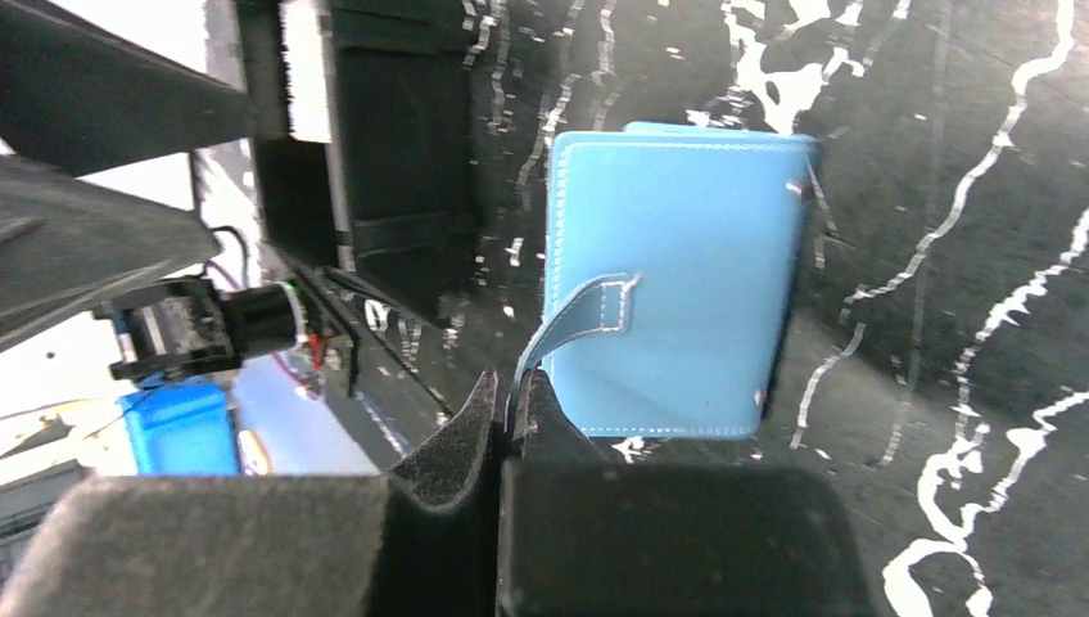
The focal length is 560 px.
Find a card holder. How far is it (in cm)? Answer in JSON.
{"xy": [674, 198], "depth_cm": 16.2}
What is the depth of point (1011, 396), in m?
0.155
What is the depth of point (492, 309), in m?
0.316
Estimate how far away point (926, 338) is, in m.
0.166
